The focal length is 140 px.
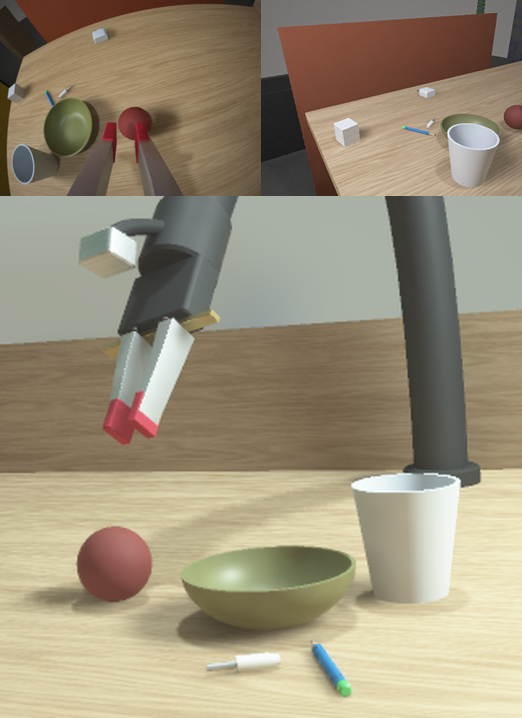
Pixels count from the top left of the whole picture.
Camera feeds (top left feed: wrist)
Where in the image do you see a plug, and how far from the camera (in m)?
(64, 92), 0.306 m

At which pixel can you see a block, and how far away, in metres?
(16, 93), 0.309 metres

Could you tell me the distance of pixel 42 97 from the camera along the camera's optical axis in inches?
12.79

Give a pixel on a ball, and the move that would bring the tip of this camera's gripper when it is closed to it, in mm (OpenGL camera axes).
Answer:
(131, 120), offset (6, 1, -75)

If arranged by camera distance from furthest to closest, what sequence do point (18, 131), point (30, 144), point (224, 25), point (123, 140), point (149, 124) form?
point (224, 25), point (18, 131), point (30, 144), point (123, 140), point (149, 124)

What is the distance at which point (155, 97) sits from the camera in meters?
0.270

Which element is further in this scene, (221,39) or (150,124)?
(221,39)

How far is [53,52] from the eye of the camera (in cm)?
39.9

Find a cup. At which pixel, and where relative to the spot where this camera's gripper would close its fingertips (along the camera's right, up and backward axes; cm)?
(26,166), offset (-21.7, -11.1, -7.5)

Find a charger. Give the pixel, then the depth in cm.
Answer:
[100,35], 34.4 cm

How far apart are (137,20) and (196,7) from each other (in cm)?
23.7

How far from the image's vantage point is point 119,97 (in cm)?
28.4

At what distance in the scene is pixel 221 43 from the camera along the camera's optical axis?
0.987ft

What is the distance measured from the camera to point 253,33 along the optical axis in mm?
301

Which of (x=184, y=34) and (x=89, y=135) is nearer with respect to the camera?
(x=89, y=135)

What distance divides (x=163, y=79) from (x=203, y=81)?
9.1 centimetres

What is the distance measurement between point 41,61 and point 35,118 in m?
0.215

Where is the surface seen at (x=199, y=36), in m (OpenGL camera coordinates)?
(0.195, 0.174, -0.321)

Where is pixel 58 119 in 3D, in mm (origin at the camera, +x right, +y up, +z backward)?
(-163, -49, -274)

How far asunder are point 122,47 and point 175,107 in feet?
0.676

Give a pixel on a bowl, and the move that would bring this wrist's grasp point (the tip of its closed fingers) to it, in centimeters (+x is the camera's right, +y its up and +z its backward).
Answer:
(67, 127), offset (-13.3, -3.0, -14.4)

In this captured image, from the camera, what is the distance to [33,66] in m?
0.392

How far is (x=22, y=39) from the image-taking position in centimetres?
167.0
